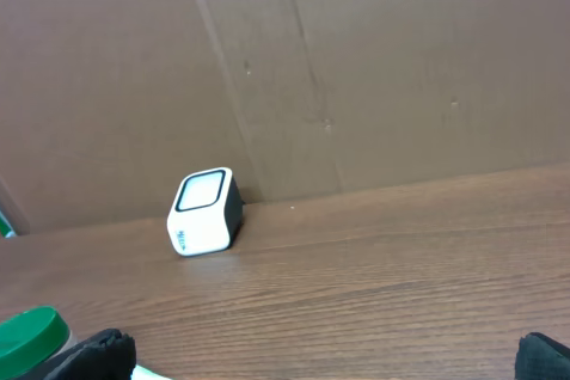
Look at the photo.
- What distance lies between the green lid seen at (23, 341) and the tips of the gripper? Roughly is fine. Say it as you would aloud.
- Fourteen inches
